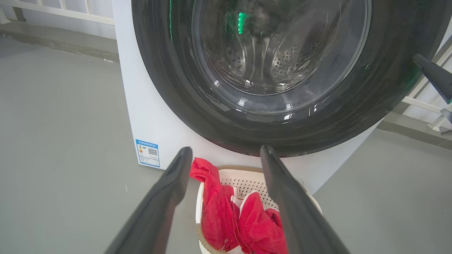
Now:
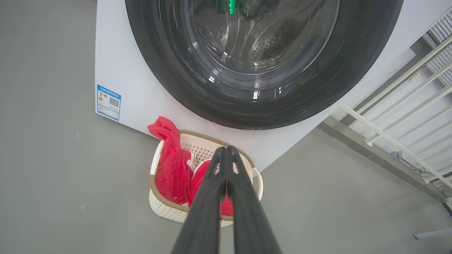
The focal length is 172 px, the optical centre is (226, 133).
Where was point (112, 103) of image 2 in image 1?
[151, 153]
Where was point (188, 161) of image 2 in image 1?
[232, 198]
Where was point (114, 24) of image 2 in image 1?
[139, 85]
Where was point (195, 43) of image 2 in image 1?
[216, 81]
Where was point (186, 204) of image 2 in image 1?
[239, 247]
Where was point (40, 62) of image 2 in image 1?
[87, 129]
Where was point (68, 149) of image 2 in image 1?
[119, 205]
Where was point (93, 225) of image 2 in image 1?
out of view
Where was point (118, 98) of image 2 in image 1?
[156, 148]
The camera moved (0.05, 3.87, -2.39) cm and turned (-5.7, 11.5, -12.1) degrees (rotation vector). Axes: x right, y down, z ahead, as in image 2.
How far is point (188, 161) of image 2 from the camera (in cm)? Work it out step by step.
Match in image 1: (232, 198)
Lens distortion: small
Corrected for the turn = (232, 198) rotated by (5.7, -11.5, 12.1) degrees = (186, 176)
Disparity in y = 176 − 161 = 15 px
Pixels from centre = 176 − 133 = 43 px
Depth = (focal length × move down − pixels from centre × move ahead) ÷ disparity = (172 × 3.87 − 43 × (-2.39)) ÷ 15 = (665.64 − (-102.77)) ÷ 15 = 768.41 ÷ 15 = 51.2 cm
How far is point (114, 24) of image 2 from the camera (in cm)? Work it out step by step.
Match in image 1: (139, 85)
Lens distortion: too large to triangulate
Depth by eye ≈ 35.0 cm
